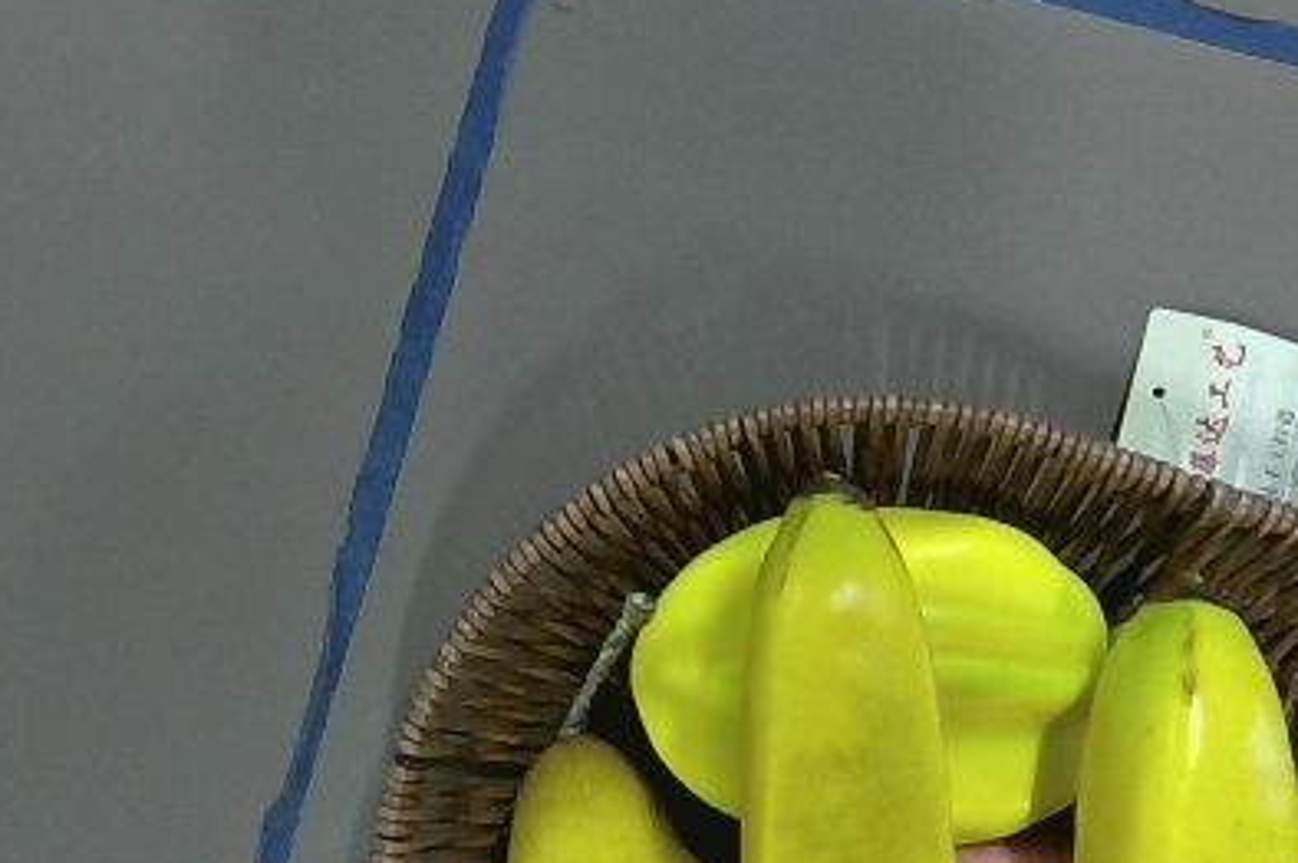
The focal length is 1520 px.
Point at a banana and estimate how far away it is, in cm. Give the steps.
Location: (845, 831)
Edge pixels: (746, 775), (947, 775)
Span in the image = 947 − 746 = 201 px
True span ≈ 3.6 cm
Depth = focal length × true span / span in the image = 1520 × 3.6 / 201 = 27.2 cm
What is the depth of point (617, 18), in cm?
38.9
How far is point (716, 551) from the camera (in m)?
0.338
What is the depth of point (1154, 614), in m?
0.302
